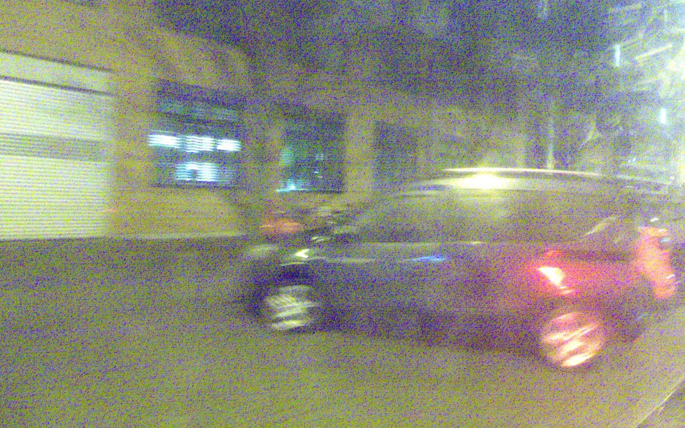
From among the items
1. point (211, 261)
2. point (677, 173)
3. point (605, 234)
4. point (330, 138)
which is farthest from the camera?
point (677, 173)

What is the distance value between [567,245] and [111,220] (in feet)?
31.9

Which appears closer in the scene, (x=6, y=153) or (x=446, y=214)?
(x=446, y=214)

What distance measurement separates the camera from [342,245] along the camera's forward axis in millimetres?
4558

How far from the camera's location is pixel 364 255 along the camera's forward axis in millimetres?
4474

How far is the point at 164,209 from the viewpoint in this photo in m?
10.9

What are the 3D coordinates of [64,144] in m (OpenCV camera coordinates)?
(-6.09, -1.47, 9.73)

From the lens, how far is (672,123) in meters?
36.8

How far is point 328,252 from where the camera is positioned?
4.56 meters

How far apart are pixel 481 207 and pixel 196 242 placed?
7.48m

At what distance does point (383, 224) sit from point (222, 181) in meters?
8.35

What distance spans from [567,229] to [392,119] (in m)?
12.2

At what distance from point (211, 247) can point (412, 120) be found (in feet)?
31.7

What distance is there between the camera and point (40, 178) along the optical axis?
31.1ft

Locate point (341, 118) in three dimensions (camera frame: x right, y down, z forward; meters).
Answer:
(-0.01, -3.03, 14.22)

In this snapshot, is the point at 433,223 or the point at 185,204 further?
the point at 185,204

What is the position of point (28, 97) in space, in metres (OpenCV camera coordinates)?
(-6.57, -2.36, 9.31)

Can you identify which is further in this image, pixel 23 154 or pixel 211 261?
pixel 23 154

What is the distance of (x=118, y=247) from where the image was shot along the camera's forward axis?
354 inches

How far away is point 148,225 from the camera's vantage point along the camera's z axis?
10666 mm

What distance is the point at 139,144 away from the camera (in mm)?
10481

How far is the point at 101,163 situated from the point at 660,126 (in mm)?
36282

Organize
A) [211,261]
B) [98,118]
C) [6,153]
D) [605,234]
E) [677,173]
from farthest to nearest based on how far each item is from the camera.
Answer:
[677,173], [98,118], [6,153], [211,261], [605,234]
